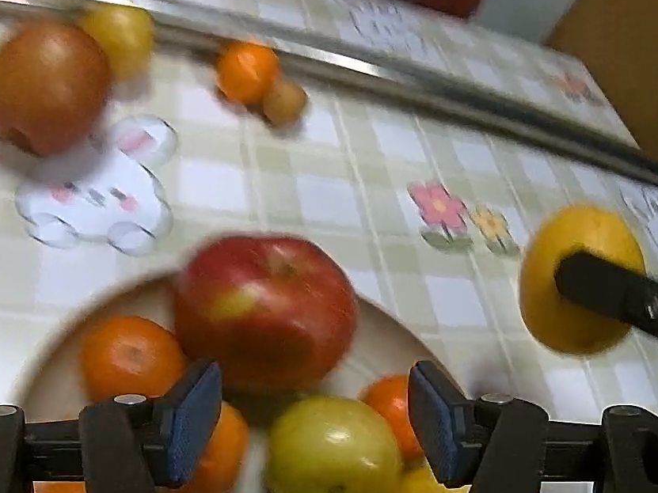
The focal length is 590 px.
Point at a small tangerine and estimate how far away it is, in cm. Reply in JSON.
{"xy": [249, 70], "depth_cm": 32.6}
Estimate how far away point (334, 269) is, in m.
0.208
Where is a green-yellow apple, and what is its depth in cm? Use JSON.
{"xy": [332, 457], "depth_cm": 17.9}
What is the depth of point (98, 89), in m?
0.250
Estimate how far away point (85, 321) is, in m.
0.195
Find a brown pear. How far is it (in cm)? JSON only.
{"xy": [47, 85], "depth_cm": 23.0}
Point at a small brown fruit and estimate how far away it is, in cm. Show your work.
Position in the image: (284, 101)
Edges: (269, 126), (298, 84)
Size in pixels = √((298 - 269)² + (126 - 84)²) = 51 px
Actual size ≈ 2.9 cm
Depth = focal length · actual size / size in pixels = 590 · 2.9 / 51 = 33.5 cm
